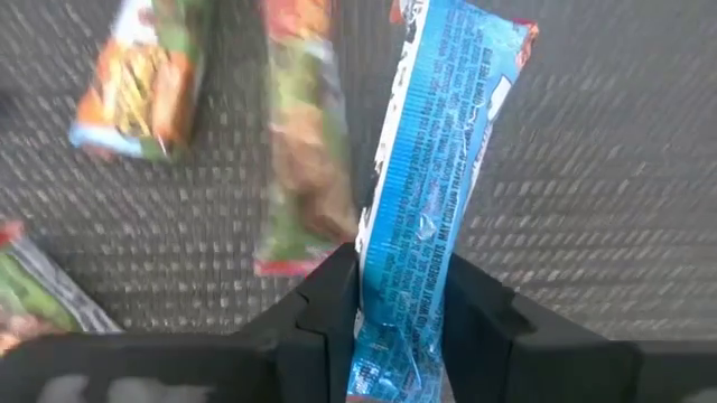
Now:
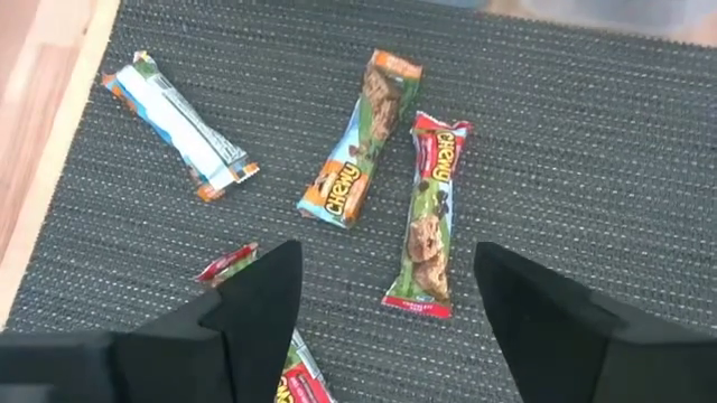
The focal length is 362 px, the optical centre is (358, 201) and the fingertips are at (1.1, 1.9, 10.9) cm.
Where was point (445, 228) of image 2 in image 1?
[333, 124]
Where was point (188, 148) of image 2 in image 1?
out of view
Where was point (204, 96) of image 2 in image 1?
out of view
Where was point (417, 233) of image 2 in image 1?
[286, 140]
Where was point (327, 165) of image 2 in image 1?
[105, 51]
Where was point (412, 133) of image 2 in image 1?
out of view
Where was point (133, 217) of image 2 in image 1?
out of view
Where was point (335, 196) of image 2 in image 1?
[130, 104]
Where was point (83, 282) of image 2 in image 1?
out of view
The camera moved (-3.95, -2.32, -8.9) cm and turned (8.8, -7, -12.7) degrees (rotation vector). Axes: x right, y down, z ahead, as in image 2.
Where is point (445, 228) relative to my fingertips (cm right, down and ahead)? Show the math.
Same point in image 1: (333, 124)
Lens distortion: small
Without the rotation = (333, 124) rotated by (-8.8, 7, 12.7) degrees = (388, 182)
Parallax in x = 388 - 445 = -57 px
Pixels from centre = 388 - 358 = 30 px
Depth = (focal length * move right - pixels from centre * move ahead) / parallax = (362 * (-3.95) - 30 * (-8.9)) / (-57) = (-1429.9 - (-267)) / (-57) = -1162.9 / (-57) = 20.4 cm
Right of the camera = (x - centre x) * depth / focal length = (445 - 358) * 20.4 / 362 = 4.9 cm
Down from the camera = (y - centre y) * depth / focal length = (228 - 201) * 20.4 / 362 = 1.5 cm
From the fingertips = (right, down, depth) - fingertips = (4.9, 1.5, 20.4) - (1.1, 1.9, 10.9) = (3.8, -0.4, 9.5) cm
Between the fingers? no
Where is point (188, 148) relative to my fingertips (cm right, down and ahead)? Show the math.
Same point in image 1: out of view, so can't triangulate
Estimated depth ~ 22.5 cm
Right of the camera = (x - centre x) * depth / focal length = (188 - 358) * 22.5 / 362 = -10.6 cm
Down from the camera = (y - centre y) * depth / focal length = (148 - 201) * 22.5 / 362 = -3.3 cm
From the fingertips = (right, down, depth) - fingertips = (-10.6, -3.3, 22.5) - (1.1, 1.9, 10.9) = (-11.7, -5.2, 11.6) cm
Between the fingers? no
